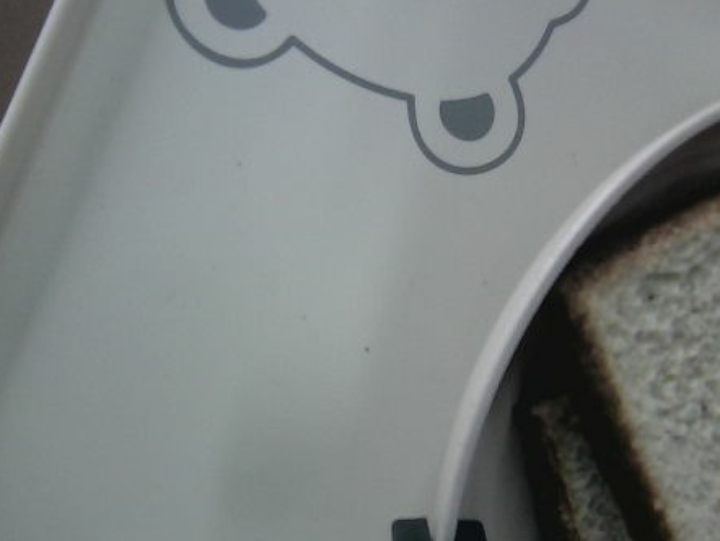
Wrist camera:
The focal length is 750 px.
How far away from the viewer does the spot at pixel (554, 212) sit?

8.4 inches

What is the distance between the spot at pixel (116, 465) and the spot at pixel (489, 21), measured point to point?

6.0 inches

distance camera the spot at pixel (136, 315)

7.3 inches

